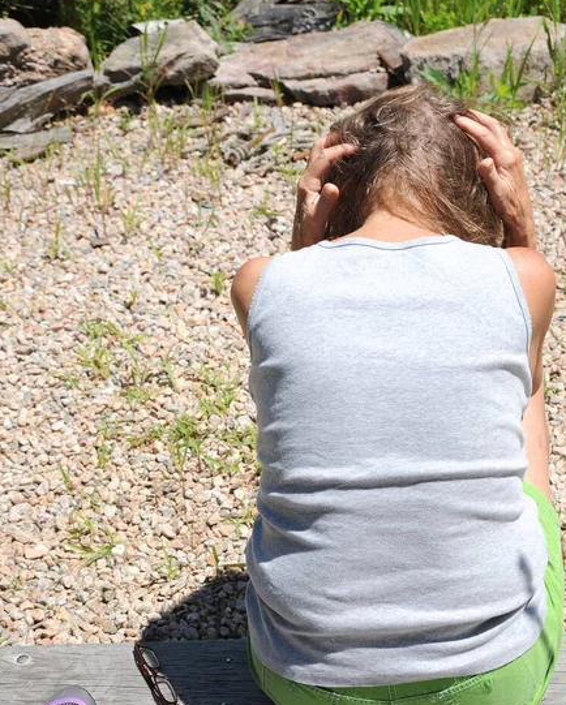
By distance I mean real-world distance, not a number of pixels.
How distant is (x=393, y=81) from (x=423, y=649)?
3211 mm

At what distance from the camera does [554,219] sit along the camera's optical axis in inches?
139

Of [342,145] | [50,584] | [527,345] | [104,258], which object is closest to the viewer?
[527,345]

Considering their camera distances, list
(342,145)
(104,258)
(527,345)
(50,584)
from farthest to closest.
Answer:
(104,258) → (50,584) → (342,145) → (527,345)

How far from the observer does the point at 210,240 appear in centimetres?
354

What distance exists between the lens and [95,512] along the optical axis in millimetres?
2676

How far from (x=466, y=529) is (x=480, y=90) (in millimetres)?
2914

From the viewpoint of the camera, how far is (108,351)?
315cm

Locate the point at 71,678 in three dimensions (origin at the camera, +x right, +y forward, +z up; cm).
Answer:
(-43, 207, -67)

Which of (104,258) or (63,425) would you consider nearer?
(63,425)

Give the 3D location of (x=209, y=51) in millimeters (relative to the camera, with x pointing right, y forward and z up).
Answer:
(-307, 4214, 1257)

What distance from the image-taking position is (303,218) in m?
2.12

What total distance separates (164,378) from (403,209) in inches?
56.2

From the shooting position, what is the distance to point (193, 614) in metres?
2.43

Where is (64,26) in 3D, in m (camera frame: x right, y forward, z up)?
(-0.99, 4.56, 1.47)

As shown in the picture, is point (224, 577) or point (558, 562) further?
point (224, 577)

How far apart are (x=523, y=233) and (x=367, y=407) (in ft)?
2.77

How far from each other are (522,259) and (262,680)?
866 mm

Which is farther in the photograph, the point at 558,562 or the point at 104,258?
the point at 104,258

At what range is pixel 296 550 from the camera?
5.17ft

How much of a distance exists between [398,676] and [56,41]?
3409 mm

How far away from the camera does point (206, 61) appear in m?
4.20

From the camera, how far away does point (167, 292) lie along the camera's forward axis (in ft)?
11.0
